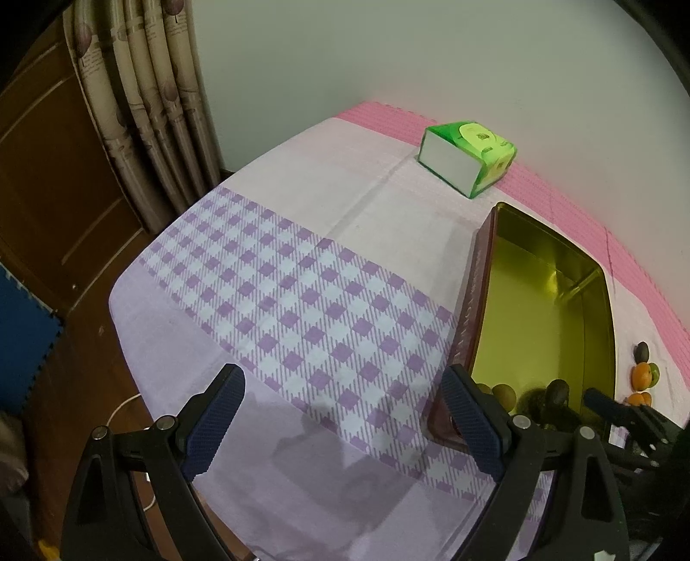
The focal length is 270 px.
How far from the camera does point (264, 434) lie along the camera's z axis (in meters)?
0.169

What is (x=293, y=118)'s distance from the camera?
2.034ft

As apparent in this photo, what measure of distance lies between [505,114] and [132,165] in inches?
41.63

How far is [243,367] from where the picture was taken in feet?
0.631

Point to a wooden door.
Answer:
(48, 173)

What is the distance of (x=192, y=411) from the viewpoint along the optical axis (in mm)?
72

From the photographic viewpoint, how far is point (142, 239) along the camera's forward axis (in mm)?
886

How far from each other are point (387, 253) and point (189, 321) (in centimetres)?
19.3

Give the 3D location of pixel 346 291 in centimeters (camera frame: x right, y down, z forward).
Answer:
(0.3, -0.1, 22.8)

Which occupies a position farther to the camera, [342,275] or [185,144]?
[185,144]

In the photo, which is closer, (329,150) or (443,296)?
(443,296)

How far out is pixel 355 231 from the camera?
0.263 metres

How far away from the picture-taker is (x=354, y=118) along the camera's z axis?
1.336 ft

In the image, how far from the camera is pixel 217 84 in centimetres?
61.8

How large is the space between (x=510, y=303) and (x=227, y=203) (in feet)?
1.077

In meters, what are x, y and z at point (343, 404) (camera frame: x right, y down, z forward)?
(0.000, 0.081, 0.183)

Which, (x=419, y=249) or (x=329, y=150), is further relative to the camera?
(x=329, y=150)

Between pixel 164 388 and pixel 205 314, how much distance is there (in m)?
0.076
